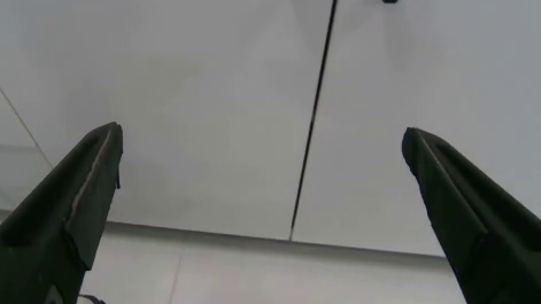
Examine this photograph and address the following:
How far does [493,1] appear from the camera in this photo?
323 millimetres

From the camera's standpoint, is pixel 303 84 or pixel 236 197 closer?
pixel 303 84

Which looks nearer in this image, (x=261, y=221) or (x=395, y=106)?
(x=395, y=106)

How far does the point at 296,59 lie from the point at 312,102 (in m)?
0.06

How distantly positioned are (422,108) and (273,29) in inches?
7.16

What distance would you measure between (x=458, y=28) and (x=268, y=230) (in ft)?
1.34

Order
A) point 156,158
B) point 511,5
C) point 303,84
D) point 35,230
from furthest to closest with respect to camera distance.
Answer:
point 156,158, point 303,84, point 511,5, point 35,230

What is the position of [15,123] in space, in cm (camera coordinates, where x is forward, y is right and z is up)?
(49.3, -35.8, 4.0)

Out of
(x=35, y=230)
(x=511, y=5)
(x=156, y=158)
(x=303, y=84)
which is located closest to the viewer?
(x=35, y=230)

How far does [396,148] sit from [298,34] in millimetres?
193

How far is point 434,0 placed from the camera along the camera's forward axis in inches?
12.77

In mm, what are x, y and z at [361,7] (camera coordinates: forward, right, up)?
(333, 79, 127)

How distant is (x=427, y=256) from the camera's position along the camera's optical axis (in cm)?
73.7

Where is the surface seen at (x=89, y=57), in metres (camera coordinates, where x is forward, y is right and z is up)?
(0.396, -0.201, 0.105)

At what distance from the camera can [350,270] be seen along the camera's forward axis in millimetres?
722

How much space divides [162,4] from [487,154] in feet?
1.30

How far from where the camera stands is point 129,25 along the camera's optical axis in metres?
0.36

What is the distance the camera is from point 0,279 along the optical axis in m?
0.06

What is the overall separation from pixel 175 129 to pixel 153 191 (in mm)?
154

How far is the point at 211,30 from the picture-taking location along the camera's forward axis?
35.9 centimetres

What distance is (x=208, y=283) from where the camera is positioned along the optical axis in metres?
0.70

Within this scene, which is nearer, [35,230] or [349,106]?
[35,230]

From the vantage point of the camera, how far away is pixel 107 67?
0.40m
